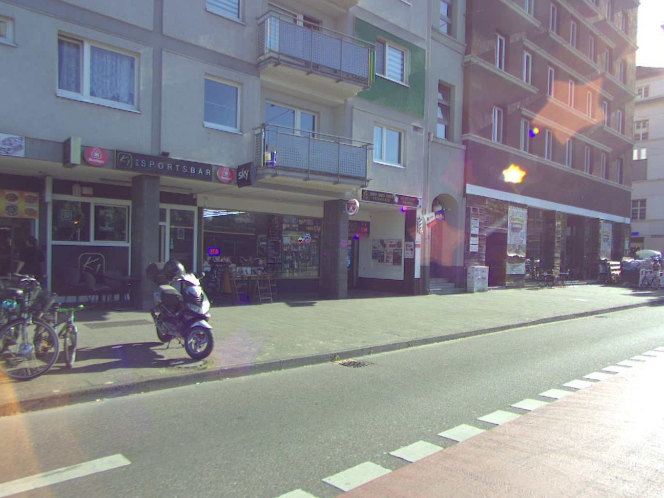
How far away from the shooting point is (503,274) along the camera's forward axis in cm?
2273

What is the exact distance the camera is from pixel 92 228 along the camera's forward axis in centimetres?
1258

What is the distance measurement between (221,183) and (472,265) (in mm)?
11525

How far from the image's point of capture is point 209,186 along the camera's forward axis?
13770mm

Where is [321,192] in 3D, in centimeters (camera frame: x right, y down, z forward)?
(-34, -166, 1474)

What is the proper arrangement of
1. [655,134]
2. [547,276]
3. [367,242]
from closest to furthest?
1. [367,242]
2. [547,276]
3. [655,134]

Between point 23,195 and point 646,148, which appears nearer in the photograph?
point 23,195

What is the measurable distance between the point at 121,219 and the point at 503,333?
10.2m

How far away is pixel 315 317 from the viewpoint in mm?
11105

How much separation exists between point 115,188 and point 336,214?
6635 millimetres

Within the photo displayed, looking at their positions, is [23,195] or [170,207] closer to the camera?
[23,195]

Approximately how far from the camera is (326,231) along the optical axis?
52.3ft

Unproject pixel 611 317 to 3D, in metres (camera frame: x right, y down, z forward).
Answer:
(7.93, 1.87, 14.29)

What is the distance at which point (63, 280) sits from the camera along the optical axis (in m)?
12.1

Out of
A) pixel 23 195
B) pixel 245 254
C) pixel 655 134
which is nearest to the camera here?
pixel 23 195

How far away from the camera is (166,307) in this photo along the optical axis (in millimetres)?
7294

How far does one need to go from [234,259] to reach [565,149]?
64.5 feet

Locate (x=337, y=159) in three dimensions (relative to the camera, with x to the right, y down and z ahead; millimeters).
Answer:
(146, -2452, 13916)

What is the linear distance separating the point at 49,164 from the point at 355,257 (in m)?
12.5

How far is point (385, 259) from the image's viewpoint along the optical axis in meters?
19.5

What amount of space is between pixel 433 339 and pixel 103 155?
7.86 metres

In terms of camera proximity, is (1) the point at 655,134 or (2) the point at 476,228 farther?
(1) the point at 655,134

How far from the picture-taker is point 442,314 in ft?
41.1
